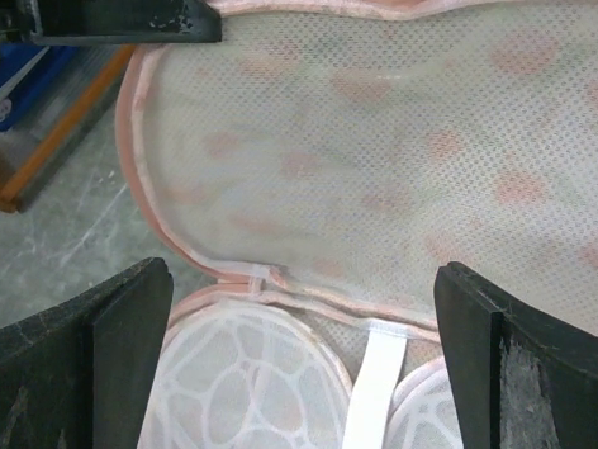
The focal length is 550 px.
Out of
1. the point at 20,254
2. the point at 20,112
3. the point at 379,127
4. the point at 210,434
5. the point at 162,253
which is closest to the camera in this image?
the point at 379,127

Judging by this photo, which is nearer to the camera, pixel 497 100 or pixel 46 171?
pixel 497 100

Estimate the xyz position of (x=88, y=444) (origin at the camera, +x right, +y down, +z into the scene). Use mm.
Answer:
(-38, 39, 101)

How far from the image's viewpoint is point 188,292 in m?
0.417

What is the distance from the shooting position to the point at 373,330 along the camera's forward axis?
330 millimetres

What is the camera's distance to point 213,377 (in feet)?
1.195

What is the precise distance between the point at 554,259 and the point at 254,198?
0.165 m

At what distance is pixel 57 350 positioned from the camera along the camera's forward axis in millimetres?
89

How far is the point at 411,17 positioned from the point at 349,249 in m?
0.144

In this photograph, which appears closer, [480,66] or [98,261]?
[480,66]

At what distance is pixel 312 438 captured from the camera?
1.070ft

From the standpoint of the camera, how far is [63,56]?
0.577 m

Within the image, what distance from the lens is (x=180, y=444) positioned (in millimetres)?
373

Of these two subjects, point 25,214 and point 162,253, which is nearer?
point 162,253

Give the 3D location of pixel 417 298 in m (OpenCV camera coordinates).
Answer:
(0.068, 0.042, 0.315)

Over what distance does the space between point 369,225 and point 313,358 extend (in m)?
0.088

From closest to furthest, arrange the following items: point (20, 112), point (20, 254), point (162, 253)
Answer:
point (162, 253), point (20, 254), point (20, 112)

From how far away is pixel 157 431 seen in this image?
38.3cm

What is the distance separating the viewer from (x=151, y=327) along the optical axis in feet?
0.441

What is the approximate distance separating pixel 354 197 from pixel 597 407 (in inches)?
9.75

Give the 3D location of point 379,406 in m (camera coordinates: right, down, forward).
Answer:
(0.045, 0.101, 0.307)

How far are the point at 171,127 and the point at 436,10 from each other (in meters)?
0.152

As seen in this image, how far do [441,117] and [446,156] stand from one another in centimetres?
2.2
